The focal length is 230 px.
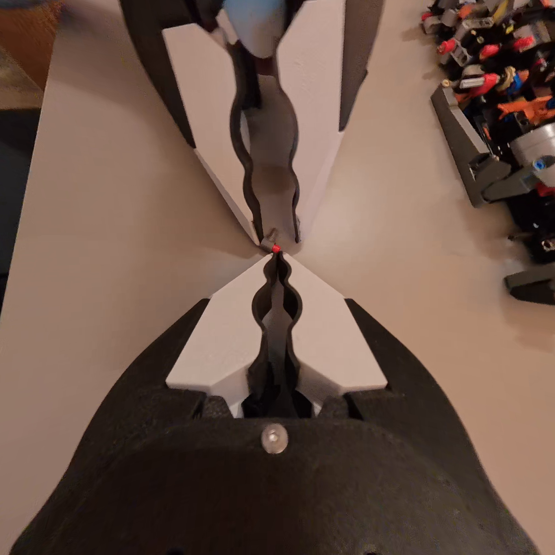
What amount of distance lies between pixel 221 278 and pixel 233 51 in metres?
0.111

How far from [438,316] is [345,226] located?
8.4cm

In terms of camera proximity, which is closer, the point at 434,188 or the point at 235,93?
the point at 235,93

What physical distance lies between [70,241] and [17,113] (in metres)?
0.250

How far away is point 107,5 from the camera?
7.99 inches

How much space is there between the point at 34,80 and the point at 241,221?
705 millimetres

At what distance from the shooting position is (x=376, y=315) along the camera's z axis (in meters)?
0.149

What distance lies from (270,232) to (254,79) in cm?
9.8

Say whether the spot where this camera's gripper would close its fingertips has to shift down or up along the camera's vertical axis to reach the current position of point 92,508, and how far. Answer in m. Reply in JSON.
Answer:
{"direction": "down", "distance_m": 0.055}

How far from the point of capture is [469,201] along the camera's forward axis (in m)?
0.169

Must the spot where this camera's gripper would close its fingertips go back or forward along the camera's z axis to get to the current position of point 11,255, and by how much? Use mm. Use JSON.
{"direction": "forward", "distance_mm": 56}

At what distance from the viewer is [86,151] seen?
0.170 m

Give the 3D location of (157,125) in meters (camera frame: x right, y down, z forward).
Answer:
(-0.091, -0.116, 0.177)

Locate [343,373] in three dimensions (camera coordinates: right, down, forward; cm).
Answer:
(1.9, 2.8, 6.7)

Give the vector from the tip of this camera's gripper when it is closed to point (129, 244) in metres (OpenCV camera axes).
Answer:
(-0.099, -0.007, 0.003)

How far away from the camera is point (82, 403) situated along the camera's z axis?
0.133 m

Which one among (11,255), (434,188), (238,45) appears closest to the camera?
(238,45)

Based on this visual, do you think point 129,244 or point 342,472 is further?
point 129,244

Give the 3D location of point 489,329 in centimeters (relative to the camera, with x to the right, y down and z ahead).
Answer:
(13.6, 3.3, 14.9)

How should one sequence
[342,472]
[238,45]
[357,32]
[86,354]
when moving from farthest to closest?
1. [86,354]
2. [238,45]
3. [357,32]
4. [342,472]

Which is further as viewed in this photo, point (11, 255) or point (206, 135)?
point (11, 255)

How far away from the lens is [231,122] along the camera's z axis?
0.358ft

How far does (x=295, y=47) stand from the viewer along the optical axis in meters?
0.089

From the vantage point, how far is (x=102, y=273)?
0.150m

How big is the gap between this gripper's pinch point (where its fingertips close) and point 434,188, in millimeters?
127

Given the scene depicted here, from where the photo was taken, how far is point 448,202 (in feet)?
0.553
